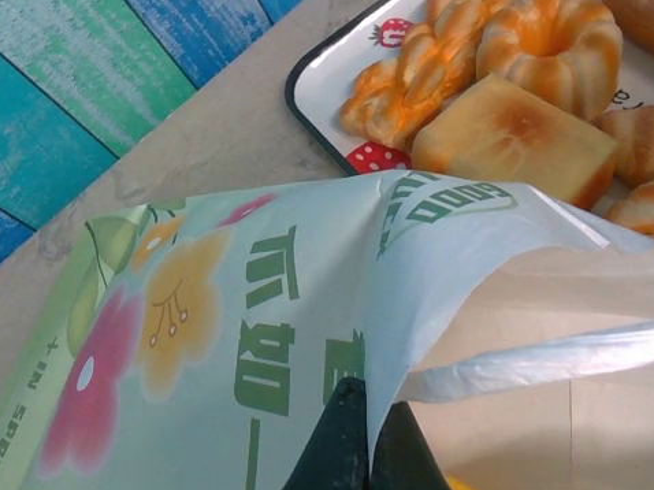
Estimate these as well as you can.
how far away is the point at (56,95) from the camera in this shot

approx. 43.1 cm

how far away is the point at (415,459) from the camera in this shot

approx. 6.5 cm

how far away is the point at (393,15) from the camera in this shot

approx. 42.2 cm

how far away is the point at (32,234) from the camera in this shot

approx. 48.6 cm

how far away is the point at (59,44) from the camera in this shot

approx. 41.0 cm

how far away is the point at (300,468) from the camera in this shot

approx. 6.5 cm

